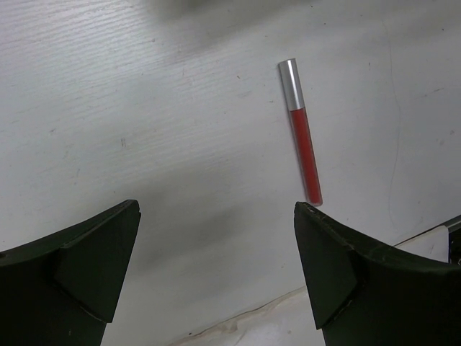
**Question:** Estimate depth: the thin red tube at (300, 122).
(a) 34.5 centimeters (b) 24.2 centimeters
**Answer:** b

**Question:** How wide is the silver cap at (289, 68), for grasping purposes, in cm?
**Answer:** 1.5 centimeters

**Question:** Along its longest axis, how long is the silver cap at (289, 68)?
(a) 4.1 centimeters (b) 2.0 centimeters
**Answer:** a

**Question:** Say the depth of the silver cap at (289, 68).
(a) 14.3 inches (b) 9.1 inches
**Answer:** b

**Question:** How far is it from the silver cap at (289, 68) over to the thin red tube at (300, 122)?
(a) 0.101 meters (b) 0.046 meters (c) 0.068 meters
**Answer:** b

